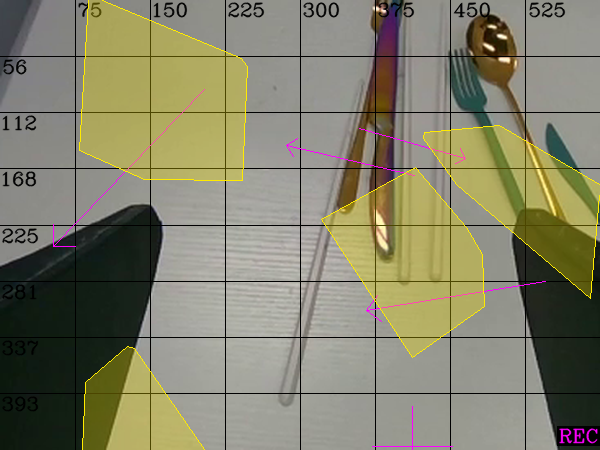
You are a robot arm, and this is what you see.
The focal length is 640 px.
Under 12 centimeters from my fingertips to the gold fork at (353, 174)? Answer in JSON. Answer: {"value": false}
